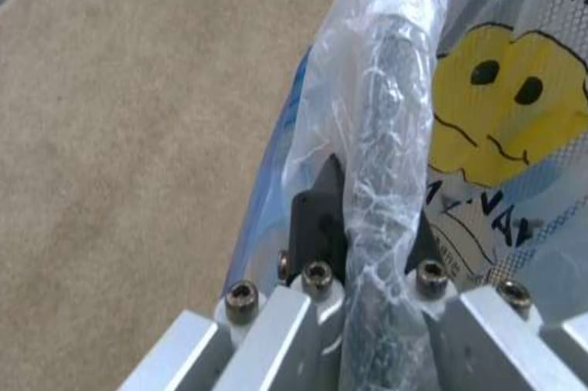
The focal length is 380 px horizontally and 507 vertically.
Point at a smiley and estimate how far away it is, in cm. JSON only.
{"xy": [509, 95], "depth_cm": 18.8}
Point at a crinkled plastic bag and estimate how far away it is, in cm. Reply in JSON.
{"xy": [497, 46], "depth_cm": 17.1}
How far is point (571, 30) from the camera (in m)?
0.161
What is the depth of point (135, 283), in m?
0.434
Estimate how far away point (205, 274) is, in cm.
45.1
